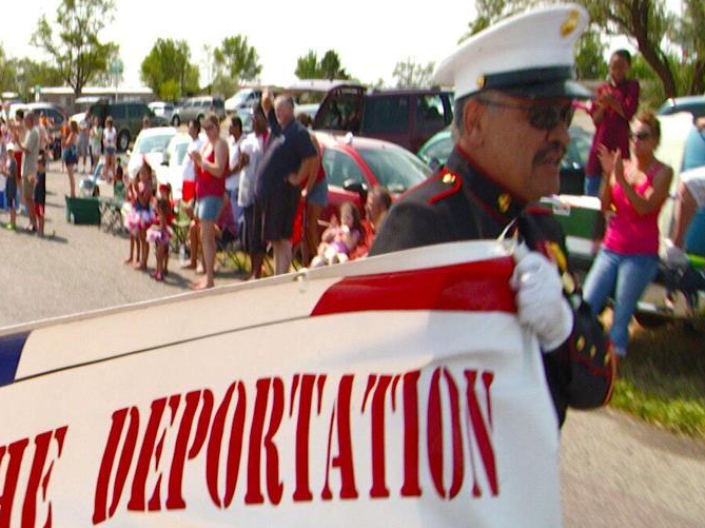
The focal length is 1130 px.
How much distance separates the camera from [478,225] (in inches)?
109

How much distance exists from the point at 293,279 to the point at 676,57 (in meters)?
33.4

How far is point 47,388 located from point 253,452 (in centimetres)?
50

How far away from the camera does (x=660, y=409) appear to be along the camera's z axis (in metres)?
7.83

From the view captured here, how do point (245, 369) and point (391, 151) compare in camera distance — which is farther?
point (391, 151)

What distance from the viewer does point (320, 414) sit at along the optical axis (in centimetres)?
250

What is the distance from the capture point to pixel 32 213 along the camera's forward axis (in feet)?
59.2

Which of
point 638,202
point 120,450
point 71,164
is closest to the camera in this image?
point 120,450

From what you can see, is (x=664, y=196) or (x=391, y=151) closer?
(x=664, y=196)

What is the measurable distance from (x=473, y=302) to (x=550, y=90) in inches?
21.6

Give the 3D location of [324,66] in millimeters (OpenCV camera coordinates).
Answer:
(-2025, -13255, 77702)

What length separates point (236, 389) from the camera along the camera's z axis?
2.40 meters

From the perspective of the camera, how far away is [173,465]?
2282mm

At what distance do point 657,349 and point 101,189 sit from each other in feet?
39.6

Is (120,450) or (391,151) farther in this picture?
(391,151)

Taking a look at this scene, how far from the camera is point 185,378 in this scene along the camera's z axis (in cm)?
232

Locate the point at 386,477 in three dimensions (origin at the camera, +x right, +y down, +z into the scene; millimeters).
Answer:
(76, 487, 2561)

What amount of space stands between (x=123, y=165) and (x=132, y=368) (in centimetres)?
1955

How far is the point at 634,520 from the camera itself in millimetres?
5801

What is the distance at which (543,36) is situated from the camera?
2.84 meters

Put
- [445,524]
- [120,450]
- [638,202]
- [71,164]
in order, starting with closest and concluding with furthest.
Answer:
1. [120,450]
2. [445,524]
3. [638,202]
4. [71,164]

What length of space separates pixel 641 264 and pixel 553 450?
20.1ft

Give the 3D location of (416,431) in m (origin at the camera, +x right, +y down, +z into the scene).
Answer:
(0.15, 0.39, 2.61)
